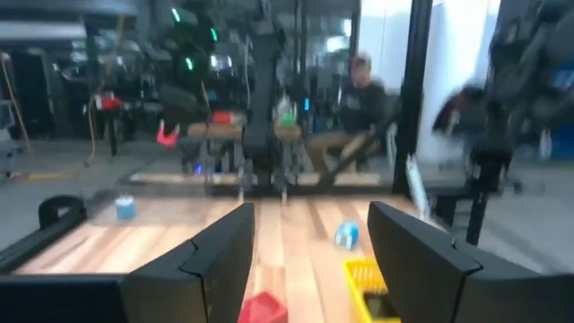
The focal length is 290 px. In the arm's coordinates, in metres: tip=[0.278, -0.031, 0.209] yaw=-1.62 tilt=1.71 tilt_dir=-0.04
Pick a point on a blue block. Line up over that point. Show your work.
Blue block: at (347, 231)
Going straight down, the gripper lands: below the picture
Offset right in the picture ≈ 0.096 m
Offset up in the picture ≈ 0.376 m
Picture right, in the arm's axes = (cos(yaw), sin(yaw)) = (cos(-1.62), sin(-1.62)) = (-0.049, -0.999)
Picture up, in the arm's axes = (-sin(yaw), cos(yaw)) = (0.999, -0.049)
Move = offset right · picture right + offset up · picture up = 0.096 · (-0.049, -0.999) + 0.376 · (0.999, -0.049) = (0.371, -0.114) m
Target = tip + move = (0.278, -0.031) + (0.371, -0.114) = (0.649, -0.145) m
Length of the move = √(0.371² + (-0.114)²) = 0.388 m
Lined up before moving (within 0.02 m)? 0.388 ≥ 0.02, so no
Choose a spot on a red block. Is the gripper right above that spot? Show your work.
Red block: at (264, 309)
Going straight down, the gripper lands: below the picture
Offset right in the picture ≈ -0.035 m
Offset up in the picture ≈ 0.189 m
Picture right, in the arm's axes = (cos(yaw), sin(yaw)) = (cos(-1.62), sin(-1.62)) = (-0.049, -0.999)
Picture up, in the arm's axes = (-sin(yaw), cos(yaw)) = (0.999, -0.049)
Move = offset right · picture right + offset up · picture up = -0.035 · (-0.049, -0.999) + 0.189 · (0.999, -0.049) = (0.191, 0.026) m
Target = tip + move = (0.278, -0.031) + (0.191, 0.026) = (0.469, -0.005) m
Length of the move = √(0.191² + 0.026²) = 0.193 m
Lined up (within 0.02 m)? 0.193 ≥ 0.02, so no
